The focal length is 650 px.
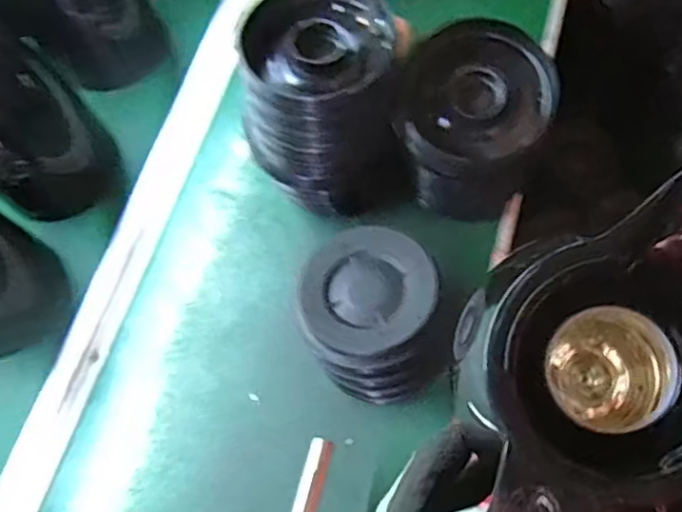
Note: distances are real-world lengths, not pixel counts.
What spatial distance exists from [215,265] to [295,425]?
180 mm

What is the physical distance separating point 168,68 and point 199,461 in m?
0.43

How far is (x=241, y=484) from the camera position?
552 millimetres

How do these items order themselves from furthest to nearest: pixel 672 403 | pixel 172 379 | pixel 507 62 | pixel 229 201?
pixel 229 201
pixel 172 379
pixel 507 62
pixel 672 403

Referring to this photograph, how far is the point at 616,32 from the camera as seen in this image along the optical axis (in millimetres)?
825

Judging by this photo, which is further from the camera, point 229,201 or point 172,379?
point 229,201

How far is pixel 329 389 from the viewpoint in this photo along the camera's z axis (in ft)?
1.83

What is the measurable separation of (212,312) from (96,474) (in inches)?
6.69

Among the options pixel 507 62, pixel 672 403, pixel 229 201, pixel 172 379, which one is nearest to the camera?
pixel 672 403

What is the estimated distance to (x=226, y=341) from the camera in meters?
0.60

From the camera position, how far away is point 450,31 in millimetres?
538

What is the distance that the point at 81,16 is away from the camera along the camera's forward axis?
68.1 cm

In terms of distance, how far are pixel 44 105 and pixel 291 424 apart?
0.37m

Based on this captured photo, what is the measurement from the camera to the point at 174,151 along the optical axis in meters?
0.71

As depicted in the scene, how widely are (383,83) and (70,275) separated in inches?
14.41

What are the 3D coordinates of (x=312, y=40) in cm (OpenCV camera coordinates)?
(-2.2, -17.0, 52.3)

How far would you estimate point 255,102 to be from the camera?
51.8cm

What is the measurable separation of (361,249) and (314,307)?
62 mm

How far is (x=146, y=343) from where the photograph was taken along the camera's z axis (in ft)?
2.03

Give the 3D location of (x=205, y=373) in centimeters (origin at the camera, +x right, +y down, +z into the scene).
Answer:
(-12.1, 10.6, 59.2)

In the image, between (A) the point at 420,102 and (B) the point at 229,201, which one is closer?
(A) the point at 420,102

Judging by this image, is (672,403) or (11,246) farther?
(11,246)

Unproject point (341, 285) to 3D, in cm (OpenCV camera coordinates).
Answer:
(0.0, 2.4, 51.9)
